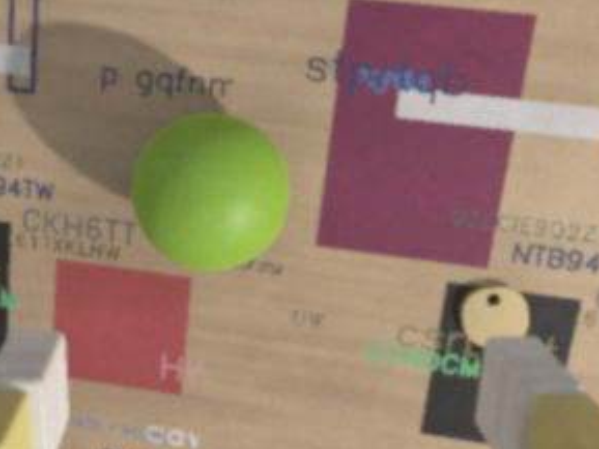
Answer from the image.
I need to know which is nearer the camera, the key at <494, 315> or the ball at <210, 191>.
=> The ball
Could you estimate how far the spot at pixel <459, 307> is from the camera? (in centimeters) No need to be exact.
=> 23 centimeters
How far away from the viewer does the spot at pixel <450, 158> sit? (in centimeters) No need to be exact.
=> 22 centimeters
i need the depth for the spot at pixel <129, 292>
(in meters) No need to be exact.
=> 0.23 meters
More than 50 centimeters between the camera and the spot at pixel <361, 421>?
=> No
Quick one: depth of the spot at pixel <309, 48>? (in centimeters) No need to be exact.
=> 21 centimeters
